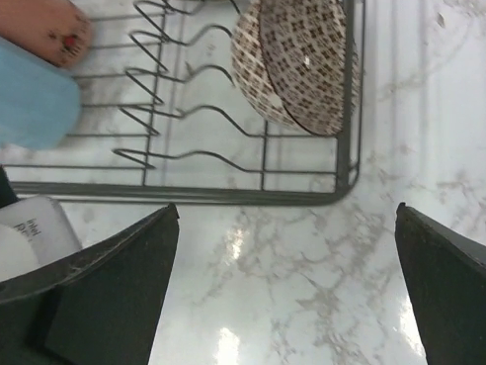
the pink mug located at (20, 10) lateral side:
left
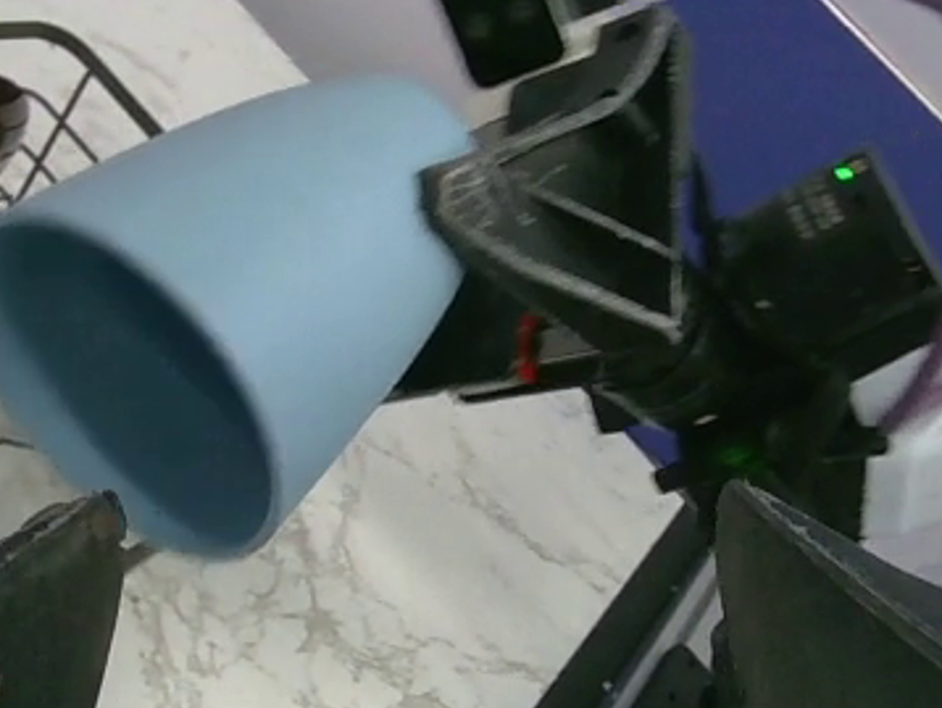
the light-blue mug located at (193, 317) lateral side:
left
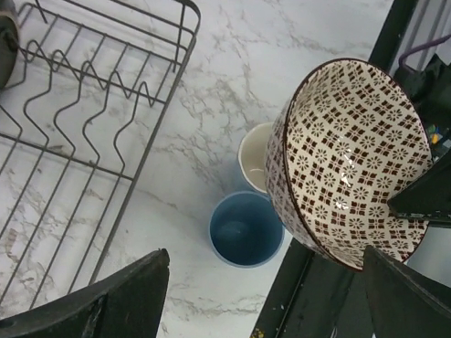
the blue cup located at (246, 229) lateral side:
left
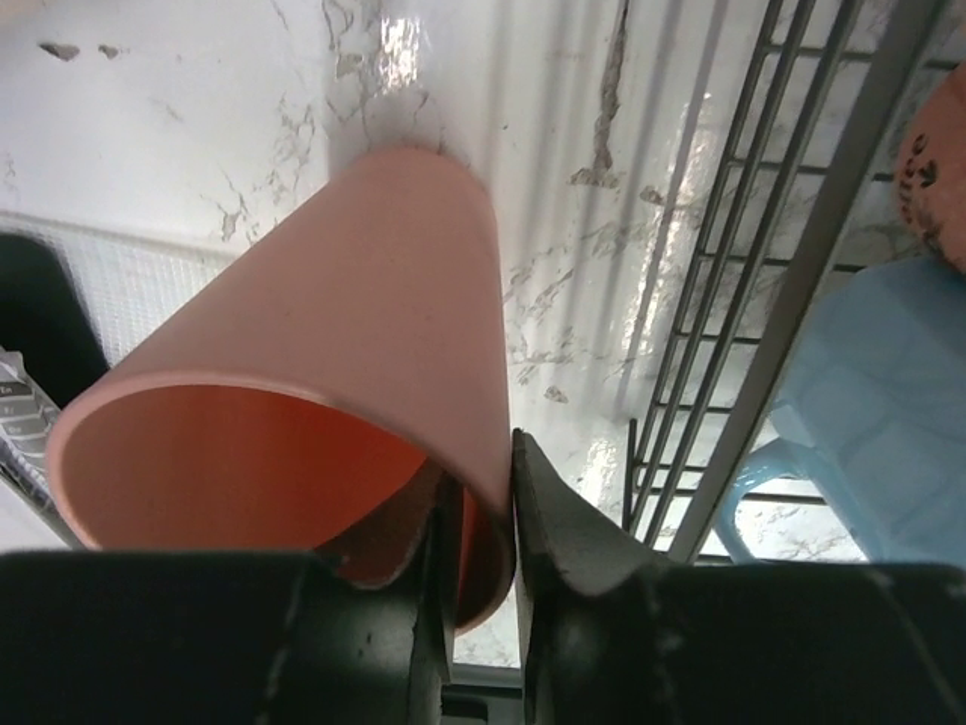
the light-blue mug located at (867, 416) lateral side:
right
